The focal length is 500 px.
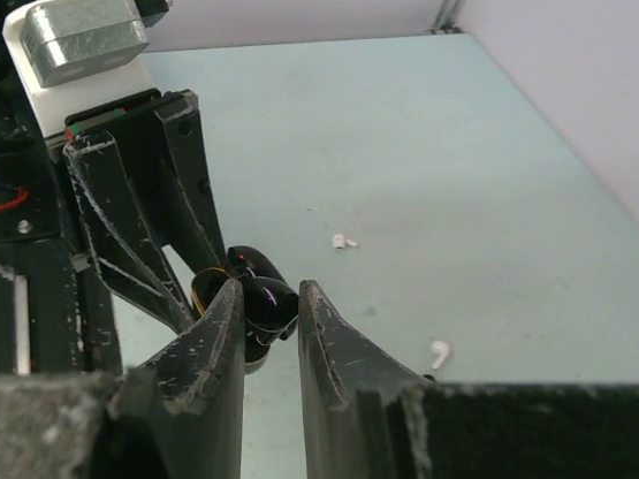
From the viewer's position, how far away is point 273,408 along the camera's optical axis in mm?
474

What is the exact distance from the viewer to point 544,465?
33mm

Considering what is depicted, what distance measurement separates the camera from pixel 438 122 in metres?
0.783

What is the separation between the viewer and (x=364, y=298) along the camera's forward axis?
56.7 cm

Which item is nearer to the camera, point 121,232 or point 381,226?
point 121,232

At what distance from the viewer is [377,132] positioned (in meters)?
0.740

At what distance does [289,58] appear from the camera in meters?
0.809

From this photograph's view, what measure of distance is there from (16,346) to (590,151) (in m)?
0.808

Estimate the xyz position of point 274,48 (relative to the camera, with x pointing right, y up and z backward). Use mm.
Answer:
(-76, 317, -814)

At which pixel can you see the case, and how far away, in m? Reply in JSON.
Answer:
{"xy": [268, 302], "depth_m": 0.145}

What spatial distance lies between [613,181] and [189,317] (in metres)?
0.722

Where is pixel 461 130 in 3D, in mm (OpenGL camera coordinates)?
(215, 168, -781)

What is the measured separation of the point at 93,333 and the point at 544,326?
49.8 cm

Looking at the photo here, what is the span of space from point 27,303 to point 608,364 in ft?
2.073

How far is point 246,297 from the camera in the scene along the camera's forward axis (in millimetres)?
148

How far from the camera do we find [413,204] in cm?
66.8

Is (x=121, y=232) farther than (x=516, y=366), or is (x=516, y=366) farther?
(x=516, y=366)

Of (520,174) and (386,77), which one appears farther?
(386,77)
